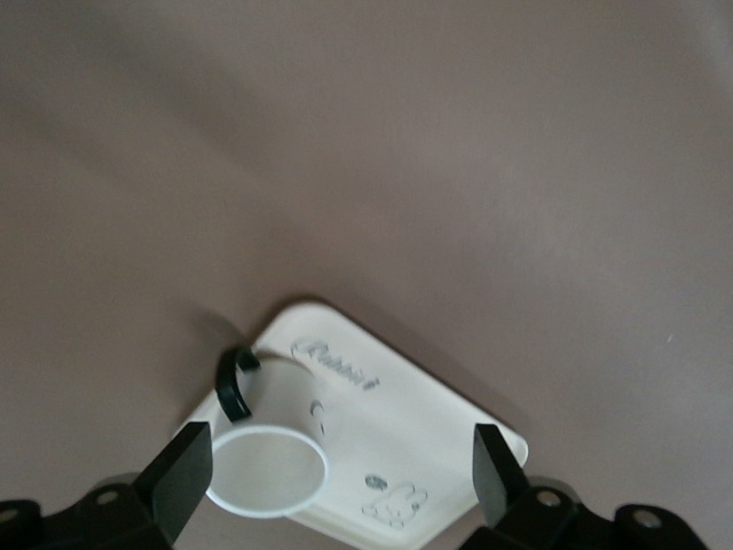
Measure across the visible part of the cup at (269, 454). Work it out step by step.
Real size ≈ 12.4 cm
Endpoints: (265, 517), (277, 357)
Apparent size = √((277 - 265)² + (517 - 357)²) = 160 px
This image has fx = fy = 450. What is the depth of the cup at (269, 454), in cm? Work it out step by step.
Depth = focal length × real size / apparent size = 450 × 12.4 / 160 = 34.9 cm
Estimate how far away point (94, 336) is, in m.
0.357
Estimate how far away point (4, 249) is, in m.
0.319
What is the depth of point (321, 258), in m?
0.348
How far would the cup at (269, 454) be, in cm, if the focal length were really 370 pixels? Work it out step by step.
Depth = focal length × real size / apparent size = 370 × 12.4 / 160 = 28.7 cm
